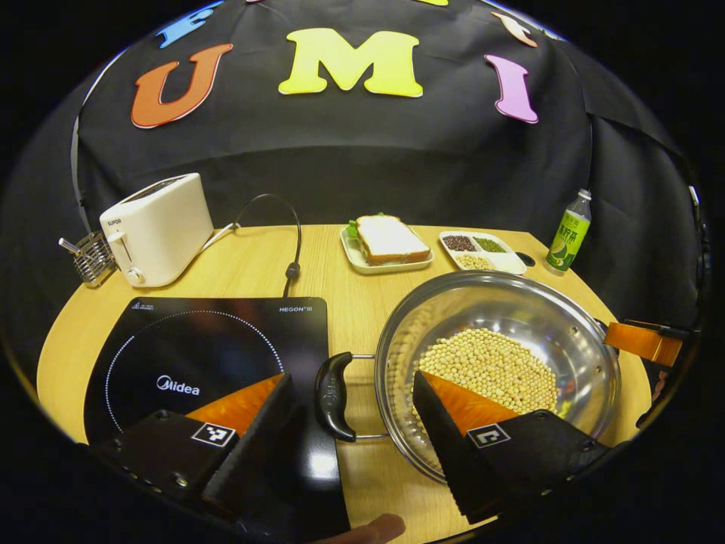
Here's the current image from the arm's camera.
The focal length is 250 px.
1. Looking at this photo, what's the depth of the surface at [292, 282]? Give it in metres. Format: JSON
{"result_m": 0.331}
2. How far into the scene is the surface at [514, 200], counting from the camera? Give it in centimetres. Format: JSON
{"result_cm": 54.3}
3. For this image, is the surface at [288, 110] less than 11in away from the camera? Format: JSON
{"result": false}
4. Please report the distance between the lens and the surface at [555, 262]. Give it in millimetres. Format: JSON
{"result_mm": 356}
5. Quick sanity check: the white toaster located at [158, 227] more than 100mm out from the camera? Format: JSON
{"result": true}
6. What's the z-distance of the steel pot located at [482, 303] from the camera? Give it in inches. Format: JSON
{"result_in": 9.6}
